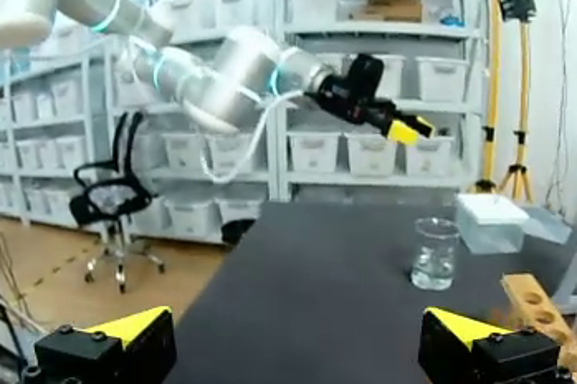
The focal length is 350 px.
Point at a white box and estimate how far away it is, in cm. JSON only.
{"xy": [371, 154], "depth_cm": 183.4}
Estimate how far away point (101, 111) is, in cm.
225.6
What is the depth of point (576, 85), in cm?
192.5
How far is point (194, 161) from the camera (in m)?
2.047
